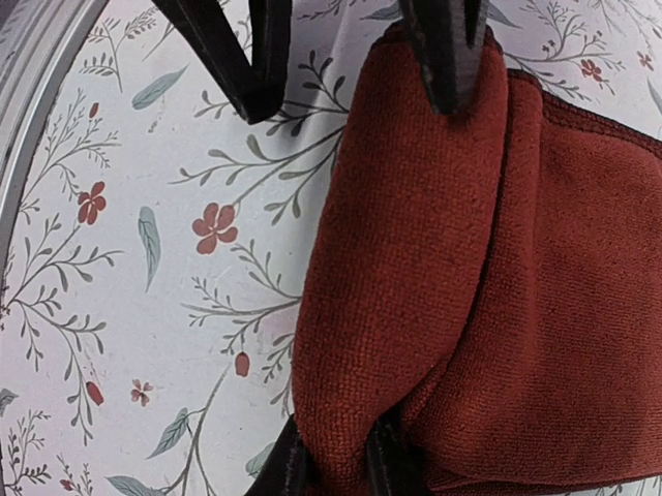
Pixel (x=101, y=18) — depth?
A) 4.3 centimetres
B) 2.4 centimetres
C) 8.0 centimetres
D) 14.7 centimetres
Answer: D
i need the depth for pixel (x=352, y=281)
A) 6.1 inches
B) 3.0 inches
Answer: B
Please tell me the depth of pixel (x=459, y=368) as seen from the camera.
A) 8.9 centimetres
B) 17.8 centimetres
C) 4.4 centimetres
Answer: A
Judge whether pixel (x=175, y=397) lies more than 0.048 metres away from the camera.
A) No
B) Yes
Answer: B
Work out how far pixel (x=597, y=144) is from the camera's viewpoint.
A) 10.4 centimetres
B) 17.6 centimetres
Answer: A
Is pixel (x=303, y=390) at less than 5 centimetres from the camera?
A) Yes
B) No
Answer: B
